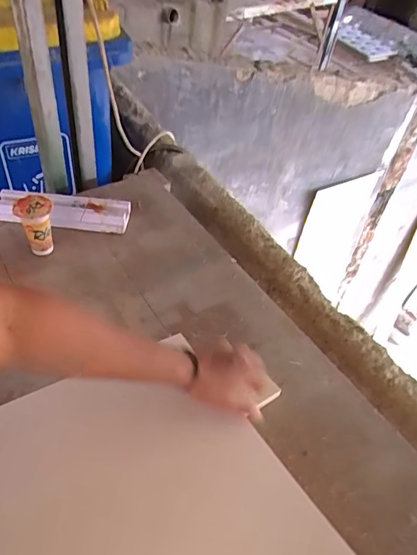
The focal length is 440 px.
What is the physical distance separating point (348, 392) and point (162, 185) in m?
0.625

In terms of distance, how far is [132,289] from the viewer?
81.9 cm

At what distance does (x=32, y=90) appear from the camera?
920 mm

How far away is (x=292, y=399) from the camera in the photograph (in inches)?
26.33

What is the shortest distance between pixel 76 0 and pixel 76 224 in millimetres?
372

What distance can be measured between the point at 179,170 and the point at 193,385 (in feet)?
3.633

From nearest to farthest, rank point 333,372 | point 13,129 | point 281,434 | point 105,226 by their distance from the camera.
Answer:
point 281,434, point 333,372, point 105,226, point 13,129

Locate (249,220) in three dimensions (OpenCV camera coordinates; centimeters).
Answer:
(11.0, -14.7, 134.7)

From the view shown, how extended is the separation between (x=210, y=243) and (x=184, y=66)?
1959mm

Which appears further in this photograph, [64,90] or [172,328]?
[64,90]

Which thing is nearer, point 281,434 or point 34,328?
point 34,328

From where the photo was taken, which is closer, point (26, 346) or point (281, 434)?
point (26, 346)

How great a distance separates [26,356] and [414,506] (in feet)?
1.685

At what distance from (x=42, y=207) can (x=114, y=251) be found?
0.157 m

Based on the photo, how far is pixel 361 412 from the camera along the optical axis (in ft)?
2.118

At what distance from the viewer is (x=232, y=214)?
136.6cm

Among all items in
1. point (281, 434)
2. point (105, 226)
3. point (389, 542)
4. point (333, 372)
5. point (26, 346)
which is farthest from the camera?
point (105, 226)

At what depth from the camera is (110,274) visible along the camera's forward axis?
0.839 m

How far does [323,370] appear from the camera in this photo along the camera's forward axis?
2.293 feet

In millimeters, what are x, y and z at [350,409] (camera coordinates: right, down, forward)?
(207, 199, 650)

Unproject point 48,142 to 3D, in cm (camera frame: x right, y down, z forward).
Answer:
(-33.5, -27.0, 95.6)

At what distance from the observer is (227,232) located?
1.351m

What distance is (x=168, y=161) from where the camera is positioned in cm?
155.9
